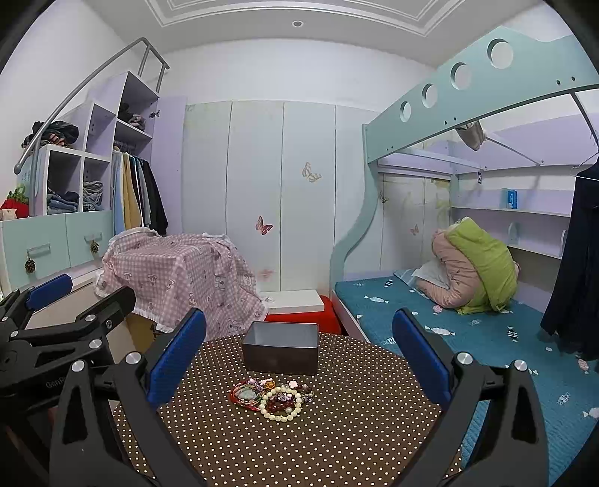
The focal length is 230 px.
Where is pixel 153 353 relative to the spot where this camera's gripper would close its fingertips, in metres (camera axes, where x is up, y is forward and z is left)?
(-0.006, -0.060, 0.058)

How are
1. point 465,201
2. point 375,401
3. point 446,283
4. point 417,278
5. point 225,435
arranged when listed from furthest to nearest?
1. point 465,201
2. point 417,278
3. point 446,283
4. point 375,401
5. point 225,435

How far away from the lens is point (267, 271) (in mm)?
1702

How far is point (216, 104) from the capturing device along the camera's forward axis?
4.800ft

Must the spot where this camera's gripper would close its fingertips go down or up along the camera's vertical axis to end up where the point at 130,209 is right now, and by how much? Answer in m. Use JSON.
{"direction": "up", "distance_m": 0.233}

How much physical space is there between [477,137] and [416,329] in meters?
1.04

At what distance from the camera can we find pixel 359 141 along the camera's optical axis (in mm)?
1627

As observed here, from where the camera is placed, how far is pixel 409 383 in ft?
1.10

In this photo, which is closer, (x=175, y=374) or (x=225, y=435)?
(x=175, y=374)

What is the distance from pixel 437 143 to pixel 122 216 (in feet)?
7.98

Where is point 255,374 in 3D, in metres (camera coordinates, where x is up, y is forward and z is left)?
(-0.252, 0.395, 0.084)

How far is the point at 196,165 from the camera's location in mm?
1519

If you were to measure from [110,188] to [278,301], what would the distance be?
1.28 m

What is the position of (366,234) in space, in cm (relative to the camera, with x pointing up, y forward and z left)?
(7.5, 172.9, -52.1)

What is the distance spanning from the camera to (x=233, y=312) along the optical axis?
1307 millimetres

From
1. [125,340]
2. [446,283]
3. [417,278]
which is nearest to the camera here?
[125,340]

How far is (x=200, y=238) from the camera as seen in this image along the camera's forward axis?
1.29 m

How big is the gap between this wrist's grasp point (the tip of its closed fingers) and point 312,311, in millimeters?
1376

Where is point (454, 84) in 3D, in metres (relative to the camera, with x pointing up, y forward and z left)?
(0.643, 0.599, -0.623)

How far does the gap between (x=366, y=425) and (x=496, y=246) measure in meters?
1.37

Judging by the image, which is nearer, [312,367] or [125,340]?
[312,367]

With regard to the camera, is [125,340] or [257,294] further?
[257,294]

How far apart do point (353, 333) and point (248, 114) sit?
1651mm

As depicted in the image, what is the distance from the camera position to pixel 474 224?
1.17 metres

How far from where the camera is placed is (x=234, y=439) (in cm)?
23.2

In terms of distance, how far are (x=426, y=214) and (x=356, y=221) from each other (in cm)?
67.4

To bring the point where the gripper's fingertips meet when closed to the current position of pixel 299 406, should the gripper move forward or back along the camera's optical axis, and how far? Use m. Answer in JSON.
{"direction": "forward", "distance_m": 0.169}
